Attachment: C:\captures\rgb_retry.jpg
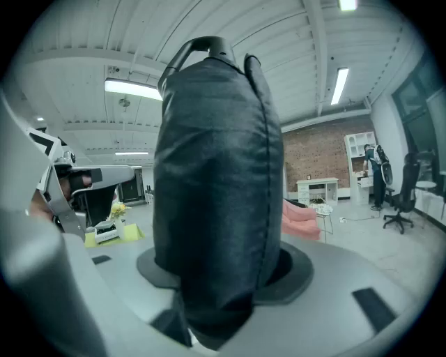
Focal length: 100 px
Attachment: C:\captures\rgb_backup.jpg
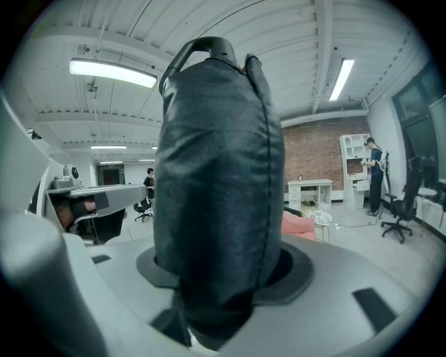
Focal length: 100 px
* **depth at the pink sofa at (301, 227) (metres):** 0.90
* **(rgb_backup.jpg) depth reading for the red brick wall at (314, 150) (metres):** 2.45
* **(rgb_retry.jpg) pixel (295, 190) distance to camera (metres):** 3.11
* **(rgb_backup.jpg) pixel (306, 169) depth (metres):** 2.62
